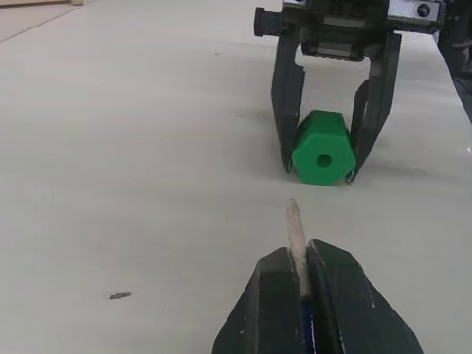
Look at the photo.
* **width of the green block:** 2.8 centimetres.
